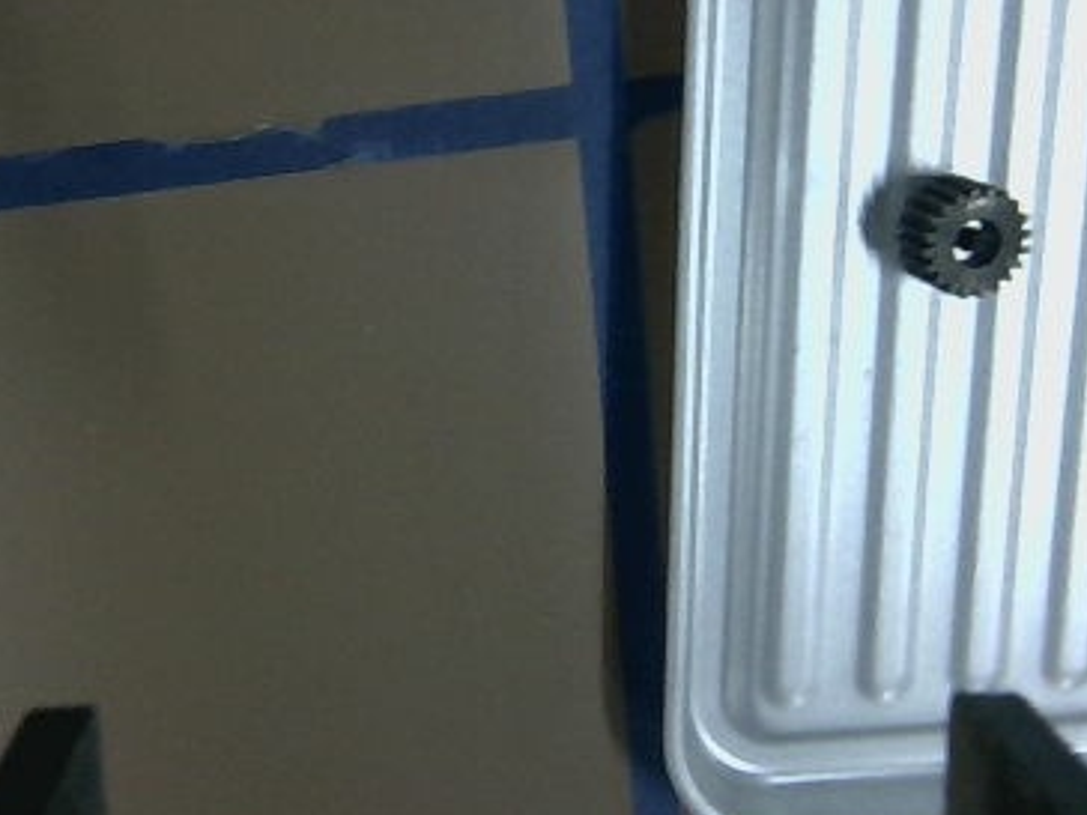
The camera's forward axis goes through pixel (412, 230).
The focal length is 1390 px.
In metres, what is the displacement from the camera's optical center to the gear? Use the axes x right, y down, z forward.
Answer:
(0.100, 0.000, 0.253)
